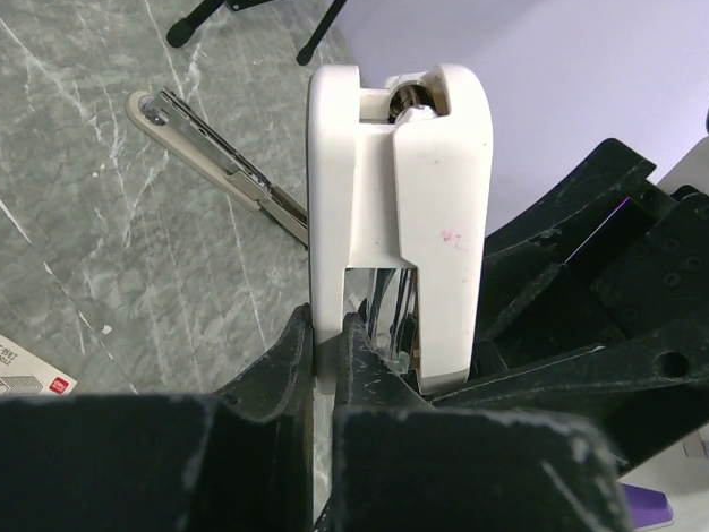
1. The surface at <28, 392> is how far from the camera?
256 millimeters
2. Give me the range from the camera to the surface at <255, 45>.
546 millimeters
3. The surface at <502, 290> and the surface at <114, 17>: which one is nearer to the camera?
the surface at <502, 290>
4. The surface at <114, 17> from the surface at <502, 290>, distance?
421 millimeters
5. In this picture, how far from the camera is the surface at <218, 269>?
408 millimeters
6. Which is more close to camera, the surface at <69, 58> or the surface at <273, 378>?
the surface at <273, 378>
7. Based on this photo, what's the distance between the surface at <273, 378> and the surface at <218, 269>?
339 millimeters
